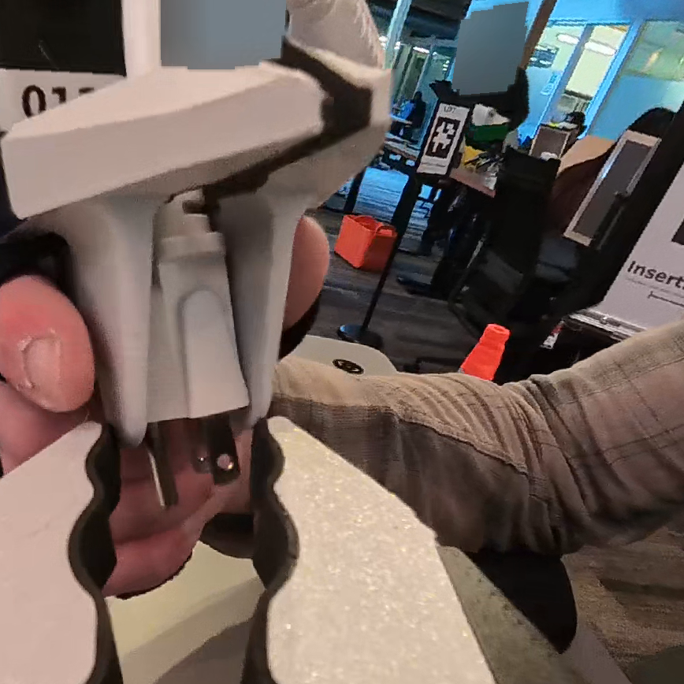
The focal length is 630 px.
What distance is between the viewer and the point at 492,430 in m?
0.38

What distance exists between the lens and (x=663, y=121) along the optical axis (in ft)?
8.26

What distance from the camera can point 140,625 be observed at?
29.0 cm

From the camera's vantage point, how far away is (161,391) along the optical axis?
0.12 m

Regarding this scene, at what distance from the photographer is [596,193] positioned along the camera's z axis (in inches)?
89.72

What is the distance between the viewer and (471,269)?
3086 millimetres
